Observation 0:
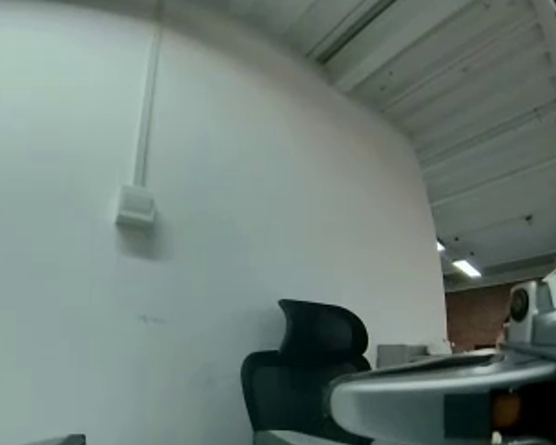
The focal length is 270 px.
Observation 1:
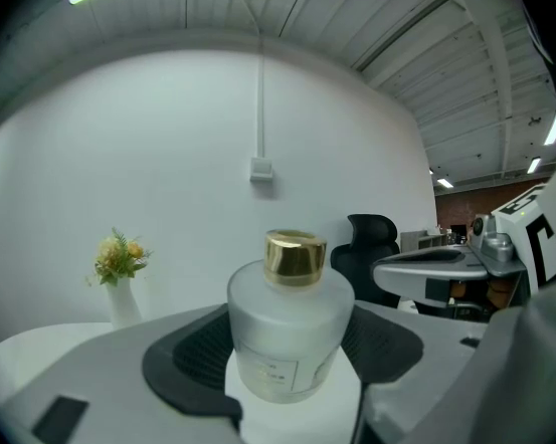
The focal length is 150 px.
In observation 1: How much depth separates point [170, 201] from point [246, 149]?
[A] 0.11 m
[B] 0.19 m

A

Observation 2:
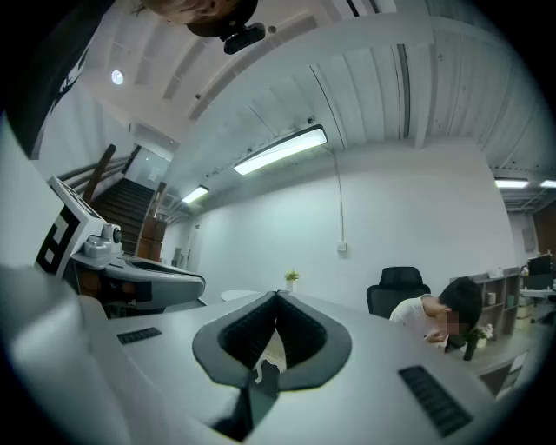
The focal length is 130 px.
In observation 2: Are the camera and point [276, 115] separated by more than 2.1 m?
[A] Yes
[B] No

B

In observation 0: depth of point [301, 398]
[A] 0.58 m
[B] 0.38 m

A

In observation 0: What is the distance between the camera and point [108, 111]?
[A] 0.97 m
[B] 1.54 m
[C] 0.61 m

C

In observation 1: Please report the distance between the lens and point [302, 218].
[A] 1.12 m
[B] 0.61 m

B

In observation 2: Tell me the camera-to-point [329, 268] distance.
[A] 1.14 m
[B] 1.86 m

A

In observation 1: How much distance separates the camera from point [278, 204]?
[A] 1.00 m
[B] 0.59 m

B

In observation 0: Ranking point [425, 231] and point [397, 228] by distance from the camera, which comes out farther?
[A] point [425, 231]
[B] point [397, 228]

A

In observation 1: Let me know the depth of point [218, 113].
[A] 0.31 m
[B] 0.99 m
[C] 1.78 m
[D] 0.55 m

D

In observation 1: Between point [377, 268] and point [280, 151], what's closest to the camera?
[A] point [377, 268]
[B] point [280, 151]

A

